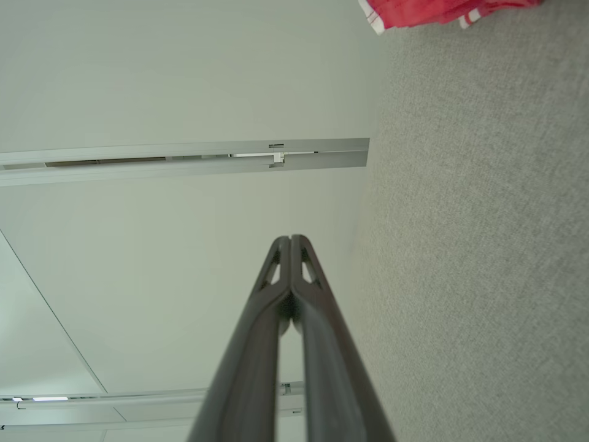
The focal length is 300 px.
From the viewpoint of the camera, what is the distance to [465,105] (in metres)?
0.20

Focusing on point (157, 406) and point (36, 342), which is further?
point (157, 406)

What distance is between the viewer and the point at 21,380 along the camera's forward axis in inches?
44.18

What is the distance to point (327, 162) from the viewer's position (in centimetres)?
74.4

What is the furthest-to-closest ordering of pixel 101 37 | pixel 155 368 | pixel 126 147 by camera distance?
1. pixel 155 368
2. pixel 126 147
3. pixel 101 37

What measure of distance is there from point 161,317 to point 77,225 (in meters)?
0.40

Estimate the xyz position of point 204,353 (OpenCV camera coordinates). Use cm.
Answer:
(-33.2, 49.1, 110.8)

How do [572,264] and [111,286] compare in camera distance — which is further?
[111,286]

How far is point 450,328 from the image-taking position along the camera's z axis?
0.23 m

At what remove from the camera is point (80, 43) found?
0.55 m

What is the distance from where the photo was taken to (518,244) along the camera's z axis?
16.3 cm

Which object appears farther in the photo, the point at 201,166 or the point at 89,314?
the point at 89,314

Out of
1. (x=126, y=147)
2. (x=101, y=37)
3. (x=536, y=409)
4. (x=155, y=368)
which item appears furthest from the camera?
(x=155, y=368)

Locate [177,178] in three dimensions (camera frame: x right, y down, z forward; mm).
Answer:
(-281, -103, 715)

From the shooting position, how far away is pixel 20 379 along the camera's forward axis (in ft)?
3.66

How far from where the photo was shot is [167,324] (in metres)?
1.00

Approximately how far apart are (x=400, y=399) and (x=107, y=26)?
75.3cm

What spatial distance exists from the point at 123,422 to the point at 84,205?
3.818 ft

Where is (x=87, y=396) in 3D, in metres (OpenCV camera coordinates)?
(-0.864, 0.733, 1.207)

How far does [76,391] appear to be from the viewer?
1.19 m

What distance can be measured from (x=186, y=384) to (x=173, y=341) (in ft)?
0.96

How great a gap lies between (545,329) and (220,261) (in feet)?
2.62

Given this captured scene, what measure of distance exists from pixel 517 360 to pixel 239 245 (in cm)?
73.6
